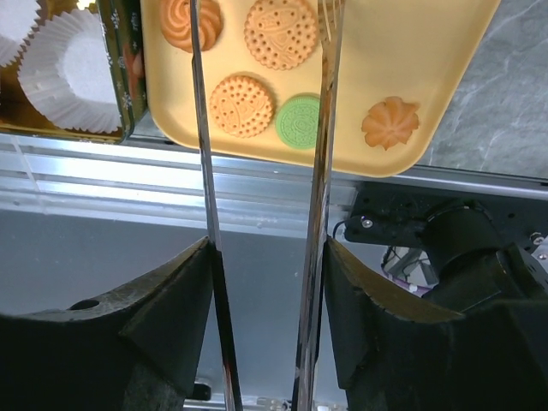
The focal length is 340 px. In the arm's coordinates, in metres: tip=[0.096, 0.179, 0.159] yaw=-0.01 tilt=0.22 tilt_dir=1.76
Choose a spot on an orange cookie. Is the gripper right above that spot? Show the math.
Orange cookie: at (280, 32)
Where the gripper would land: (283, 115)
Error right in the picture ≈ -0.003 m
Error up in the picture ≈ 0.060 m
Picture right, in the arm's axes = (cos(yaw), sin(yaw)) = (cos(-0.01), sin(-0.01)) = (1.000, -0.010)
Picture up, in the arm's axes = (-sin(yaw), cos(yaw)) = (0.010, 1.000)
Move = error right × picture right + error up × picture up = -0.003 × (1.000, -0.010) + 0.060 × (0.010, 1.000) = (-0.002, 0.060) m
Goal = tip + move = (0.096, 0.179) + (-0.002, 0.060) = (0.094, 0.239) m
Length of the move = √((-0.002)² + 0.060²) = 0.060 m
Lined up (within 0.02 m)? 0.060 ≥ 0.02, so no
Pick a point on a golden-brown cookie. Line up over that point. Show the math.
Golden-brown cookie: at (390, 122)
Where the gripper would land: (283, 115)
Error right in the picture ≈ 0.082 m
Error up in the picture ≈ -0.003 m
Picture right, in the arm's axes = (cos(yaw), sin(yaw)) = (cos(-0.01), sin(-0.01)) = (1.000, -0.010)
Picture up, in the arm's axes = (-sin(yaw), cos(yaw)) = (0.010, 1.000)
Move = error right × picture right + error up × picture up = 0.082 × (1.000, -0.010) + (-0.003) × (0.010, 1.000) = (0.082, -0.004) m
Goal = tip + move = (0.096, 0.179) + (0.082, -0.004) = (0.178, 0.175) m
Length of the move = √(0.082² + (-0.004)²) = 0.082 m
Already lined up (within 0.02 m)? 0.082 ≥ 0.02, so no
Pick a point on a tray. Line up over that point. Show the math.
Tray: at (408, 49)
Where the gripper would land: (283, 115)
Error right in the picture ≈ 0.087 m
Error up in the picture ≈ 0.048 m
Picture right, in the arm's axes = (cos(yaw), sin(yaw)) = (cos(-0.01), sin(-0.01)) = (1.000, -0.010)
Picture up, in the arm's axes = (-sin(yaw), cos(yaw)) = (0.010, 1.000)
Move = error right × picture right + error up × picture up = 0.087 × (1.000, -0.010) + 0.048 × (0.010, 1.000) = (0.087, 0.047) m
Goal = tip + move = (0.096, 0.179) + (0.087, 0.047) = (0.183, 0.226) m
Length of the move = √(0.087² + 0.047²) = 0.099 m
Already lined up (within 0.02 m)? 0.099 ≥ 0.02, so no
